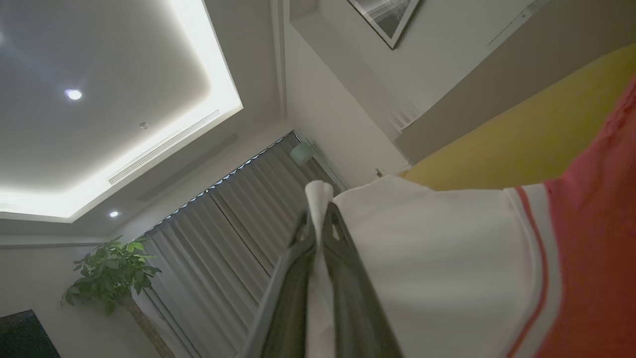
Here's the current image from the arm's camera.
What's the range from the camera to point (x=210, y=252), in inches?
About 127.3 inches
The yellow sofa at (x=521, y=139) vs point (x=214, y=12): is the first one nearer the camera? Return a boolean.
True
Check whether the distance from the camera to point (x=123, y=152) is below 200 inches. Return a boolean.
True
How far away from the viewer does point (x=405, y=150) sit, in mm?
About 1732 millimeters
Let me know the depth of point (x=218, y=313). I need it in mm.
About 3093 millimeters
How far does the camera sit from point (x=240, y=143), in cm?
About 349.3 centimeters
